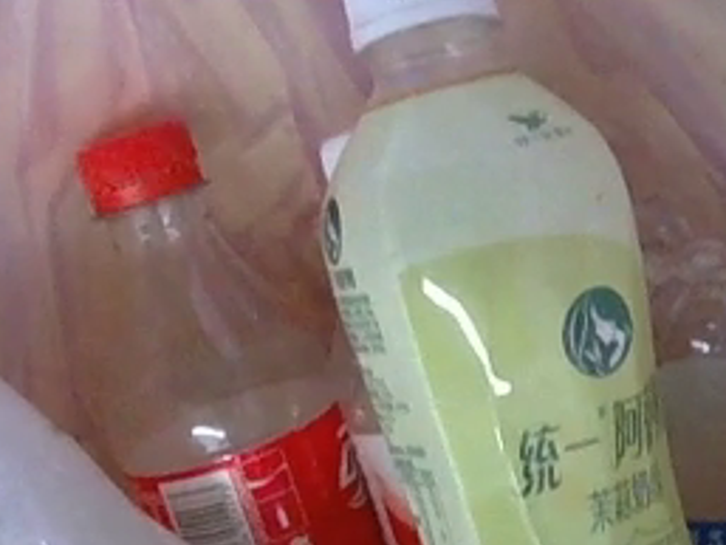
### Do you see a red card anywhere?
No.

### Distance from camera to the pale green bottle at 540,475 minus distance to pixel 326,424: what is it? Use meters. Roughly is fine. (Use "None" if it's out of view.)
Around -0.07 metres, I think.

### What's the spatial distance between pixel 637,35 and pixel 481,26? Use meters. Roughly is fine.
approx 0.06 metres

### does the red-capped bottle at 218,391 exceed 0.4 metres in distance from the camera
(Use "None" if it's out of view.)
No.

